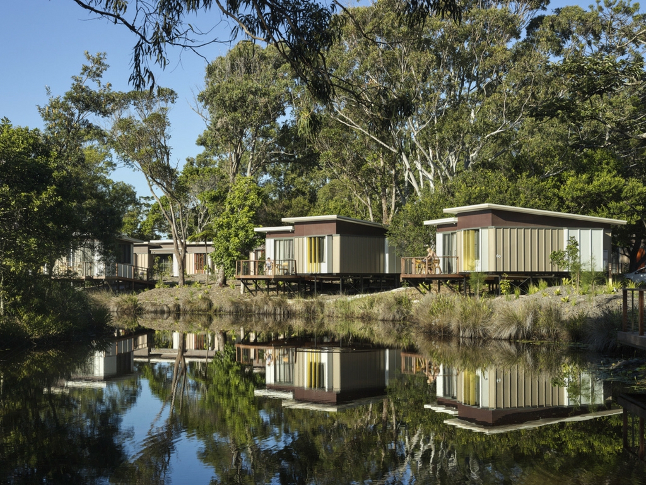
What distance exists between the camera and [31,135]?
741 inches

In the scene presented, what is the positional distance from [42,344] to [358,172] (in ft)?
72.2

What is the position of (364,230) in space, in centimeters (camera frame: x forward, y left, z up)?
(3156, -188, 55)

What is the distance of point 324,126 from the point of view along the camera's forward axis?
1363 inches

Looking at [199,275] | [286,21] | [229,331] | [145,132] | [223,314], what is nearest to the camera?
[286,21]

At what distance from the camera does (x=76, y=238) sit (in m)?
21.7

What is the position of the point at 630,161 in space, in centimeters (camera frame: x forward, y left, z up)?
(3494, -1527, 399)

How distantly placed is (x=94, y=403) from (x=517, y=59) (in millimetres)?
27235

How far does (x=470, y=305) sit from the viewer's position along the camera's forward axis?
1916cm

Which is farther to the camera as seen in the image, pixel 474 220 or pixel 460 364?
pixel 474 220

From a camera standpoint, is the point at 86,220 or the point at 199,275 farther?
the point at 199,275

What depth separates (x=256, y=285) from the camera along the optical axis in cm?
3231

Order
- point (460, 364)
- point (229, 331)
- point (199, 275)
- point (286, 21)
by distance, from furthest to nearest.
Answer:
point (199, 275) > point (229, 331) > point (460, 364) > point (286, 21)

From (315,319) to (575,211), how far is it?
13.6 meters

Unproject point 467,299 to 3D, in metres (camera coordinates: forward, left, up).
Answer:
(19.91, -4.09, -1.60)

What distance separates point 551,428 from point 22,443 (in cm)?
648

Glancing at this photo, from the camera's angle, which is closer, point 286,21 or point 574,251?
point 286,21

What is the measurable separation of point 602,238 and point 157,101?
21.2 meters

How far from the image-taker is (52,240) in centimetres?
1745

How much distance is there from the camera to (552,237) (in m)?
25.0

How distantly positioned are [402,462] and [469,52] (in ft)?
88.6

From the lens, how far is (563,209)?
102 ft

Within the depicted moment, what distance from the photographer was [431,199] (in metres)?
30.2
